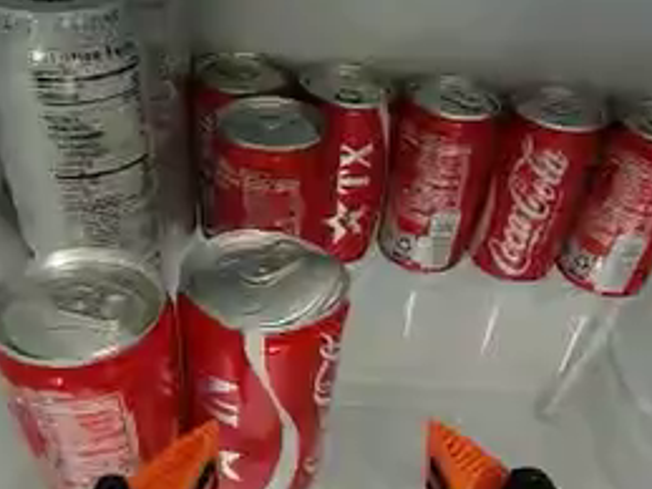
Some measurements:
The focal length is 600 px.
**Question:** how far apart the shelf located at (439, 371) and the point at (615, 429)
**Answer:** 132 millimeters

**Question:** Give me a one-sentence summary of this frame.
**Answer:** Several red Coca-Cola cans and a taller silver-white can stand on a pale, glossy surface, with two orange gripper tips at the bottom edge.

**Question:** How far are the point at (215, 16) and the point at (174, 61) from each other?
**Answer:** 52 millimeters

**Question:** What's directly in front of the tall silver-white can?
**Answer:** a red soda can

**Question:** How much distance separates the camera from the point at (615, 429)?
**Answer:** 417 millimeters

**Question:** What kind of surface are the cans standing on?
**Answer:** a pale, glossy shelf-like surface

